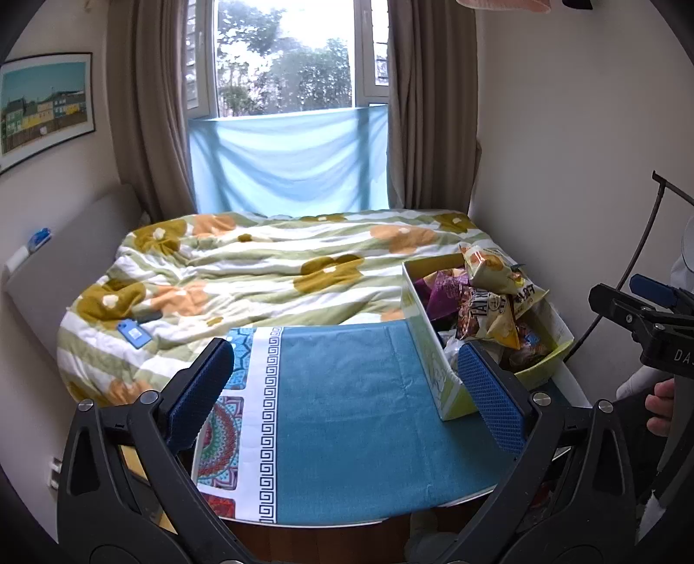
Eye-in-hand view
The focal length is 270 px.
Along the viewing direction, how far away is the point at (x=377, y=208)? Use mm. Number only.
1707

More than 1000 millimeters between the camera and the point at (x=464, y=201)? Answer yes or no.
Yes.

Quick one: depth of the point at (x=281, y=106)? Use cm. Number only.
130.6

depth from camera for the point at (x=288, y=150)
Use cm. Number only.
143.8

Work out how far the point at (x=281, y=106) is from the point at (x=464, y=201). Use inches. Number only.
48.8

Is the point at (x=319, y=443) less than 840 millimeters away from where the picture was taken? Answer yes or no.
Yes.

